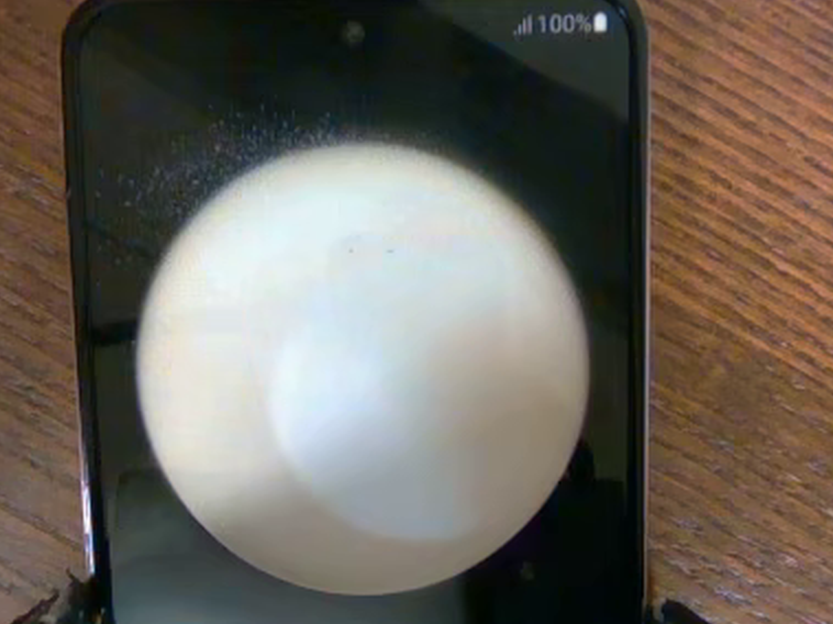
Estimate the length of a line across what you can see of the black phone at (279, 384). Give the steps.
Physical size ≈ 7.2 cm
Edge pixels: (80, 384), (647, 384)
Size in pixels = 647 - 80 = 567 px
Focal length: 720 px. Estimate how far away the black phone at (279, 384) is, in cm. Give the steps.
Depth = focal length × physical size / size in pixels = 720 × 7.2 / 567 = 9.1 cm
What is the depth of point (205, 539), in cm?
8.9
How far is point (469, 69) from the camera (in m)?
0.085
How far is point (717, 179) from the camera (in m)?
0.102
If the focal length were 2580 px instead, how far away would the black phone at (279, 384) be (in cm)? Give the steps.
Depth = focal length × physical size / size in pixels = 2580 × 7.2 / 567 = 32.8 cm
